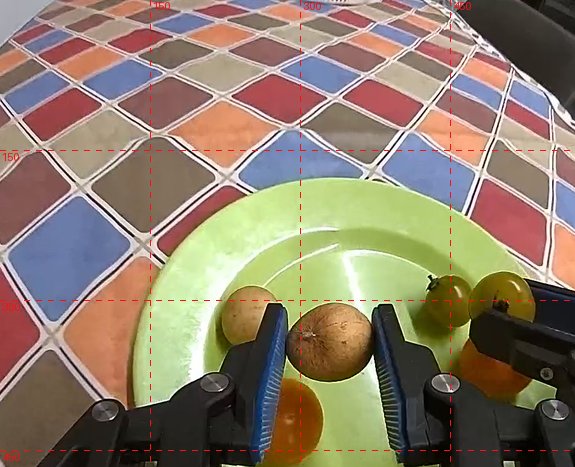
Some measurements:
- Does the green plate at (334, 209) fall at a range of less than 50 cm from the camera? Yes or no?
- Yes
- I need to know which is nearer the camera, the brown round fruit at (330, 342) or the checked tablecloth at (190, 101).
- The brown round fruit
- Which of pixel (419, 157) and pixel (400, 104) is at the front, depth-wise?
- Pixel (419, 157)
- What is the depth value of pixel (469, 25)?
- 62.0 cm
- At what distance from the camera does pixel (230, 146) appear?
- 27.0 cm
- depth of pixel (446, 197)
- 25.9 cm
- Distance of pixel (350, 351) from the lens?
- 10.5 cm
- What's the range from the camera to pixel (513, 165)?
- 30.2 cm
